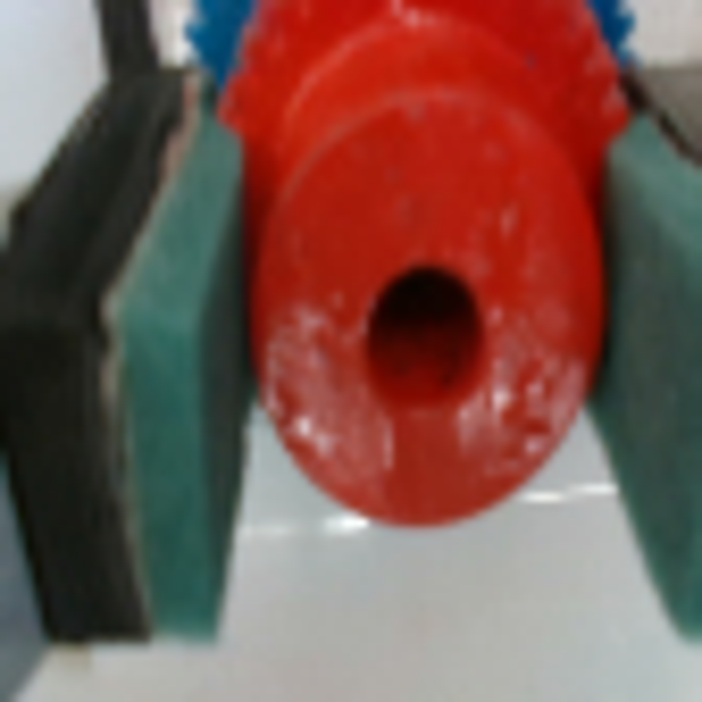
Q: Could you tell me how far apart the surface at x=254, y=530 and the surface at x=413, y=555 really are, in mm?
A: My estimate is 83 mm.
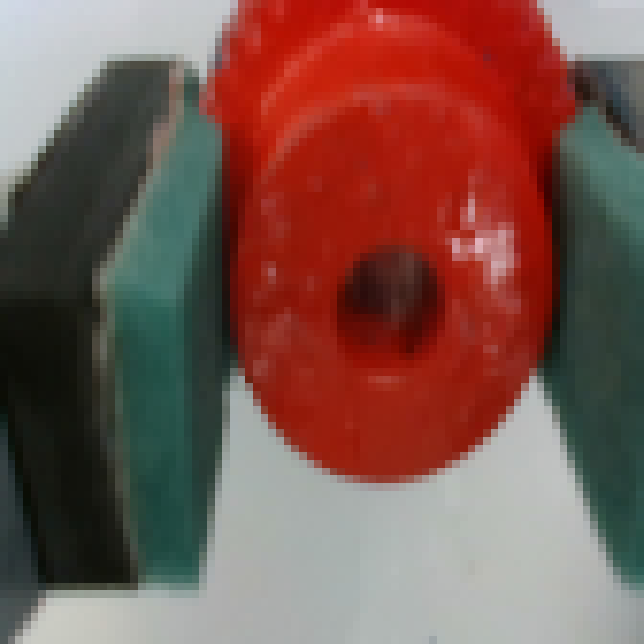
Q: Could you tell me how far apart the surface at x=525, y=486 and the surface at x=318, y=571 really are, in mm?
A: My estimate is 129 mm.
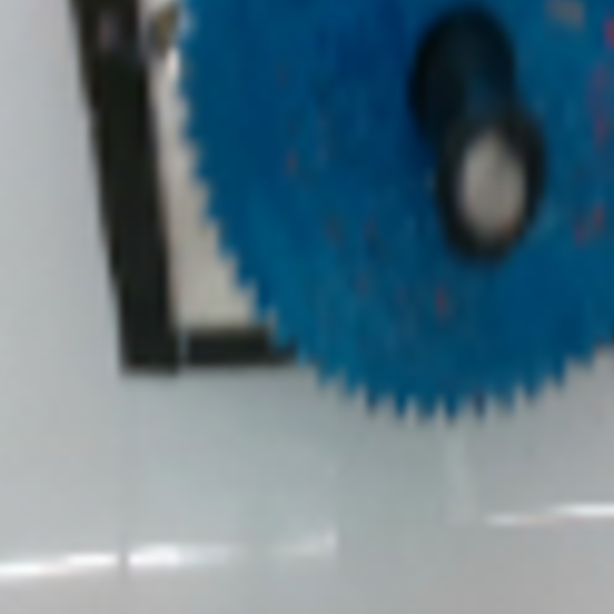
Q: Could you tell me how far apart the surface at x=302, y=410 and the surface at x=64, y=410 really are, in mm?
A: My estimate is 99 mm.
